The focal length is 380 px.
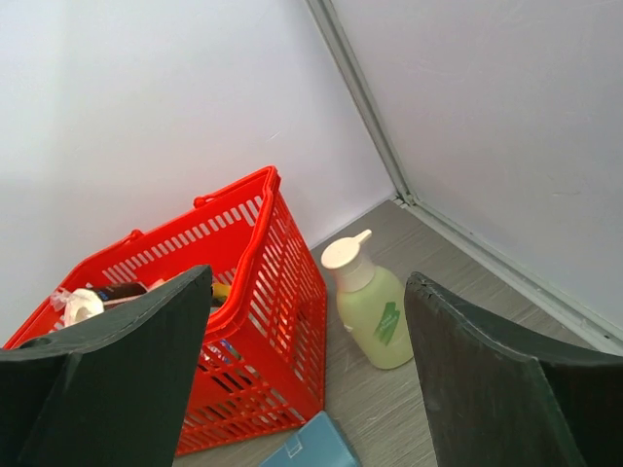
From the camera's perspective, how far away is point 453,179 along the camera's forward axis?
0.585 meters

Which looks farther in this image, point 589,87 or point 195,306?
point 589,87

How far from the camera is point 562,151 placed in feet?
1.117

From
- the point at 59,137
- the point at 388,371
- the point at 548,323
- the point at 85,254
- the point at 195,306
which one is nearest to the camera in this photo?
the point at 195,306

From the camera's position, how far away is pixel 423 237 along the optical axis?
2.192 feet

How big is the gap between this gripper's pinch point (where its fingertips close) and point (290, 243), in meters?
0.391

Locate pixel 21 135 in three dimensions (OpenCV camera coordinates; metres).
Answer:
(-0.484, -0.162, 0.627)

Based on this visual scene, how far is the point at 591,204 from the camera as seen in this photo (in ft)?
1.128

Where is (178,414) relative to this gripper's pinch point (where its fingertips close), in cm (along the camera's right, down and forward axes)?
(-3.8, 3.8, -3.4)

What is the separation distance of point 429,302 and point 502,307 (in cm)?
42.2

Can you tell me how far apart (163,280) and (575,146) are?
25.51 inches

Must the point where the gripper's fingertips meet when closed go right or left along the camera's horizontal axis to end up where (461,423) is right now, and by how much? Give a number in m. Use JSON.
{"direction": "right", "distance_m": 0.039}

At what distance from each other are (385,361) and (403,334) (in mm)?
47

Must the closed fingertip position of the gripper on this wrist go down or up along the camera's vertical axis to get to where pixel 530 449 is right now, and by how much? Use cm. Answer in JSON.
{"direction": "down", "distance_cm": 2.1}

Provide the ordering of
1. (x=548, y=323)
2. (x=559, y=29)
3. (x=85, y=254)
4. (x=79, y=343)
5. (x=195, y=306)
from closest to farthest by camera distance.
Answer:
(x=79, y=343) → (x=195, y=306) → (x=559, y=29) → (x=548, y=323) → (x=85, y=254)

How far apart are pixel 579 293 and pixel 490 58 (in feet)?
0.929

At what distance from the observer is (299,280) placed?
0.528m

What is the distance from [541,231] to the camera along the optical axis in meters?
0.438

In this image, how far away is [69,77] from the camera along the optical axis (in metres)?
0.612

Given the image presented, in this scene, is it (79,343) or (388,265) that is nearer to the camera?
(79,343)

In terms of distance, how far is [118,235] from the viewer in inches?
28.82

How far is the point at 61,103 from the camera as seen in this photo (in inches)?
24.53

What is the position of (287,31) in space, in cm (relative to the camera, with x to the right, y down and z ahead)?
(-4.5, -35.5, 66.7)

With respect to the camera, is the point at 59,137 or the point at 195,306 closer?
the point at 195,306

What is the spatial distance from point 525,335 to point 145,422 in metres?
0.093

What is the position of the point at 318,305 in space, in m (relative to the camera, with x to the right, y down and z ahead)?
(0.009, 0.112, 0.588)

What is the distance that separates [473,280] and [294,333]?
0.267 m
